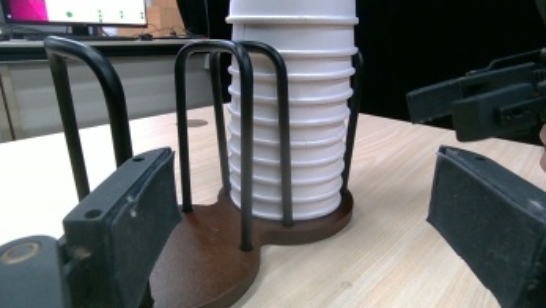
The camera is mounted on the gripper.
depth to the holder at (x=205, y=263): 192 millimeters.
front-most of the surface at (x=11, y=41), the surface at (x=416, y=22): The surface at (x=416, y=22).
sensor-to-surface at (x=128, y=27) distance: 1709 millimeters.
